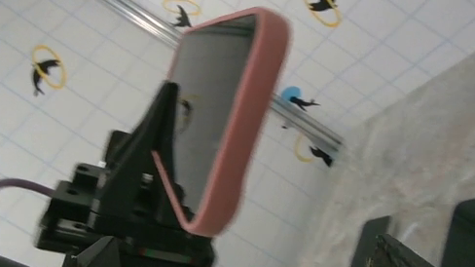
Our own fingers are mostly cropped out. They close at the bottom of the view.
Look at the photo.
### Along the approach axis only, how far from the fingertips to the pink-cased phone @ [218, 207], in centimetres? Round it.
2 cm

